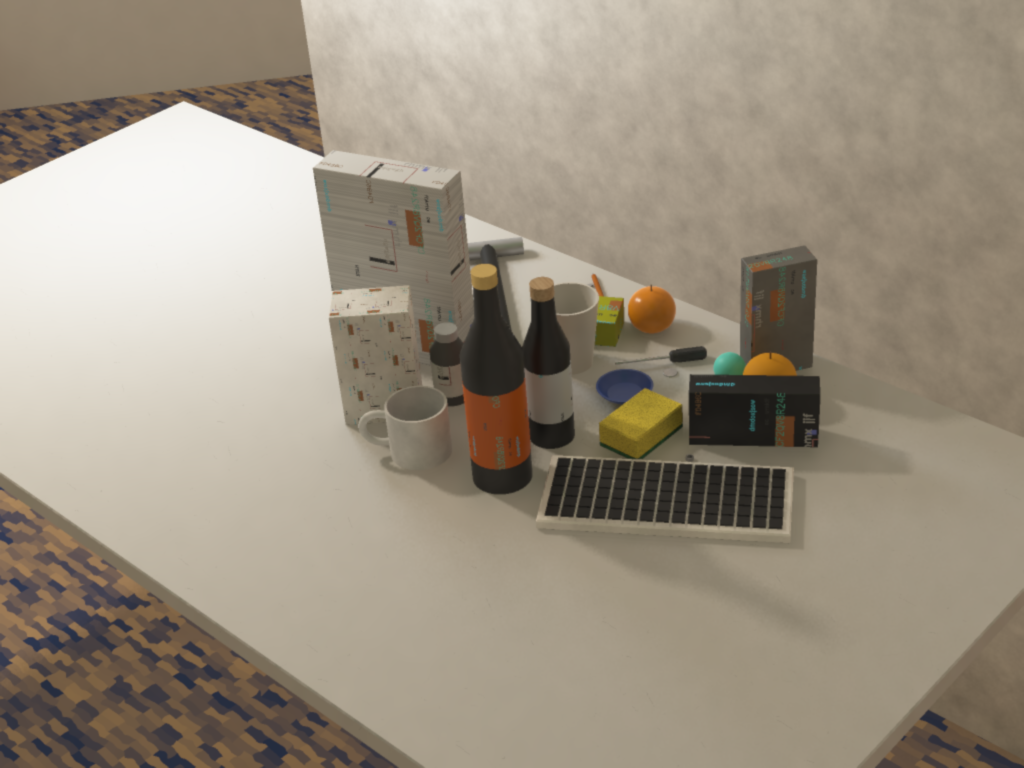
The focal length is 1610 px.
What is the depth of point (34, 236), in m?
2.628
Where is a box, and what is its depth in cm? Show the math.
Location: (754, 410)
Edges: (689, 409), (819, 411)
Apparent size = √((819 − 689)² + (411 − 409)²) = 130 px
Real size ≈ 16.0 cm
Depth = focal length × real size ÷ apparent size = 1610 × 16.0 ÷ 130 = 198.2 cm
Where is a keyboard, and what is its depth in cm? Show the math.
Location: (668, 498)
Edges: (543, 491), (791, 505)
Apparent size = √((791 − 543)² + (505 − 491)²) = 248 px
Real size ≈ 30.0 cm
Depth = focal length × real size ÷ apparent size = 1610 × 30.0 ÷ 248 = 194.8 cm
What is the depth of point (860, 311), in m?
2.536
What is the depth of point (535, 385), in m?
2.014
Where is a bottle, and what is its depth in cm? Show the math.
Location: (495, 393)
Edges: (462, 382), (524, 376)
Apparent size = √((524 − 462)² + (382 − 376)²) = 62 px
Real size ≈ 7.5 cm
Depth = focal length × real size ÷ apparent size = 1610 × 7.5 ÷ 62 = 194.8 cm
